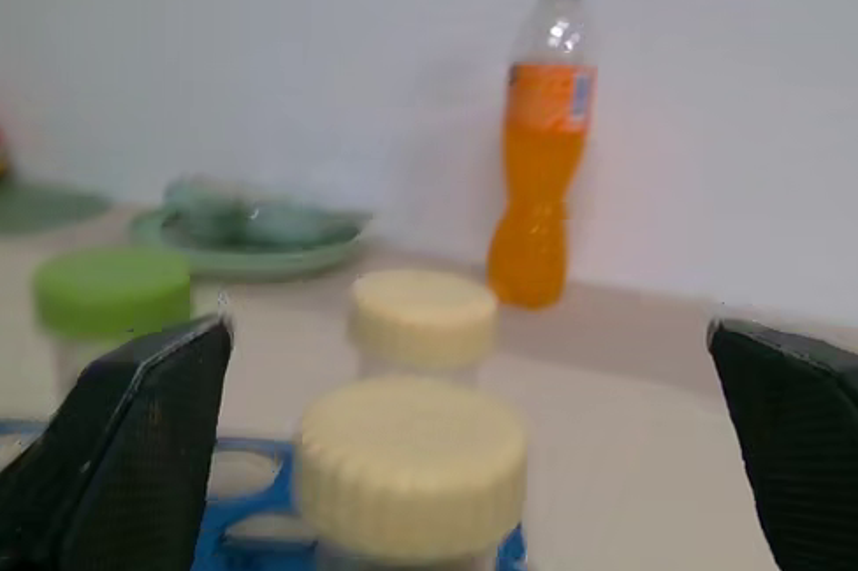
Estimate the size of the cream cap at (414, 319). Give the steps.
True size ≈ 3.2 cm
Edge pixels: (350, 319), (494, 319)
Apparent size = 494 - 350 = 144 px
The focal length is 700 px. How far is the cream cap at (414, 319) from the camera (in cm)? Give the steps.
Depth = focal length * true size / apparent size = 700 * 3.2 / 144 = 15.6 cm
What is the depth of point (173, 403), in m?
0.077
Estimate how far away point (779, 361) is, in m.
0.083
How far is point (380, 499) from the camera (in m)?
0.086
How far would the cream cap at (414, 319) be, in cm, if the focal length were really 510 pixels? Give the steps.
Depth = focal length * true size / apparent size = 510 * 3.2 / 144 = 11.3 cm
